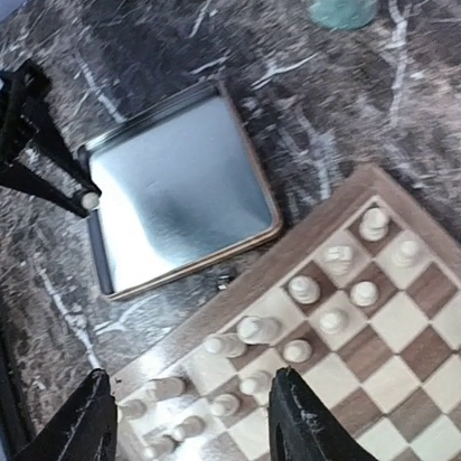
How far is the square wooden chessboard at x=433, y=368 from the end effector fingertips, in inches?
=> 7.8 in
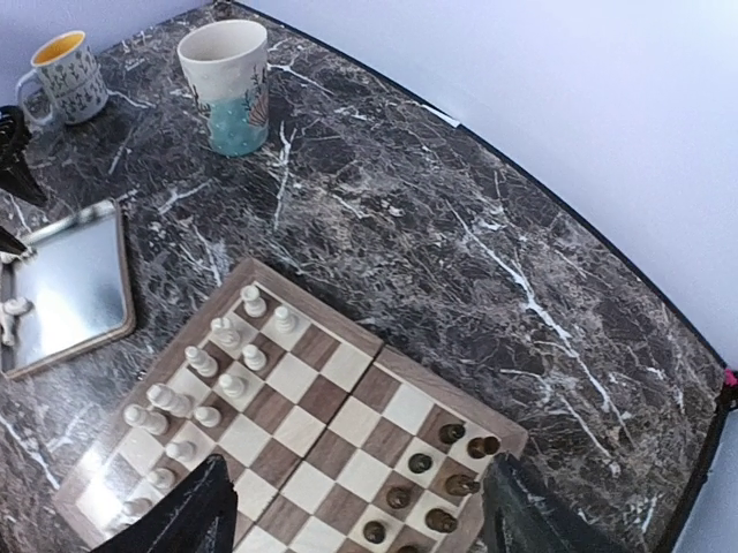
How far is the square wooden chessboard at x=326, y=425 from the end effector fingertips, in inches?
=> 7.8 in
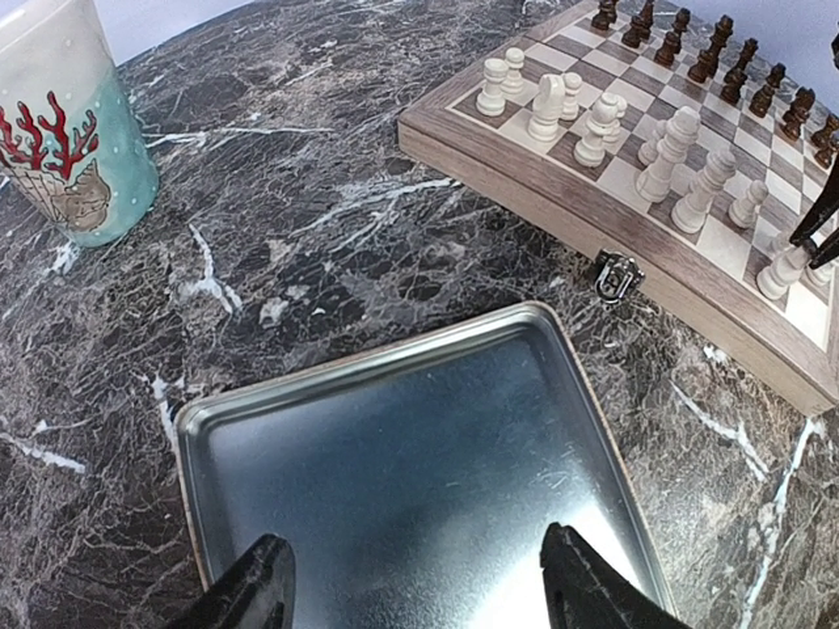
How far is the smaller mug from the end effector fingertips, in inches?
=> 9.1 in
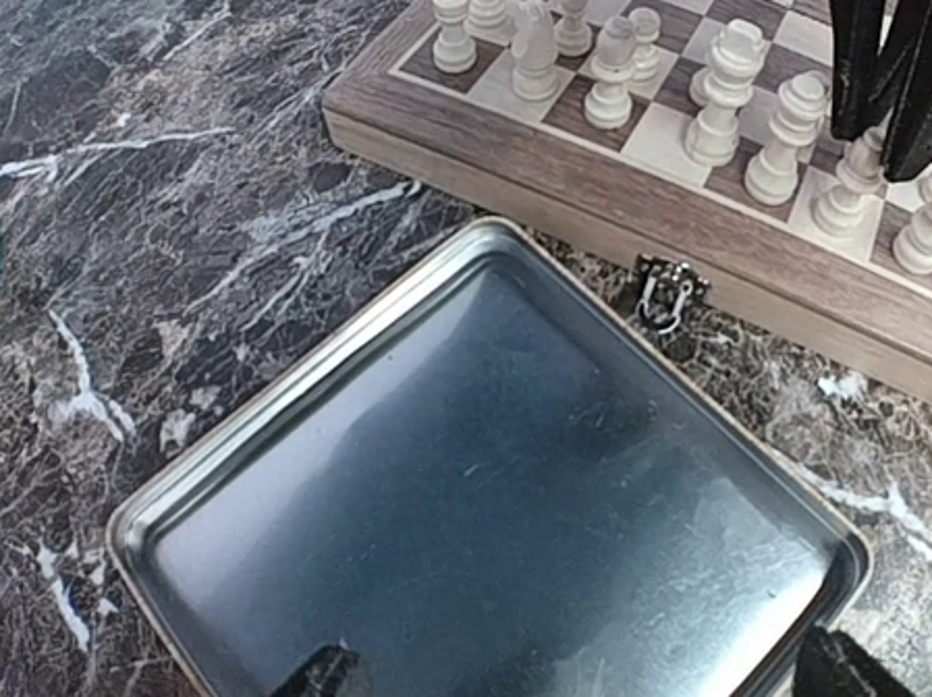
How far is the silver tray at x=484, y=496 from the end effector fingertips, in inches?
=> 4.5 in
